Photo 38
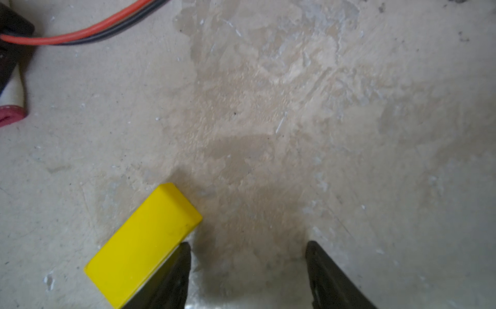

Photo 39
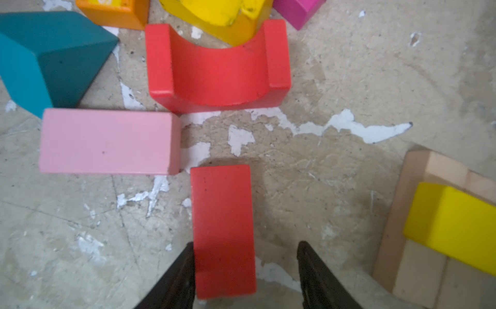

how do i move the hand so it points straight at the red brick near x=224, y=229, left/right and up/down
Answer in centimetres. left by 1.0 cm, then up by 1.8 cm
